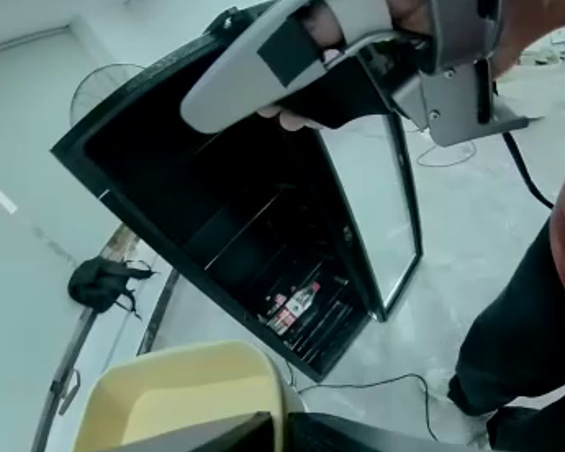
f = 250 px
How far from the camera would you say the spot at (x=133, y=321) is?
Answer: 149.5 cm.
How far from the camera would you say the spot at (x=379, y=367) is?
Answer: 78.6 cm.
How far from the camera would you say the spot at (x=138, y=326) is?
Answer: 150.1 cm.
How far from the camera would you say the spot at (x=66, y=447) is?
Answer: 73.3 cm.
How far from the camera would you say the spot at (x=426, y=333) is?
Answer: 80.4 cm.
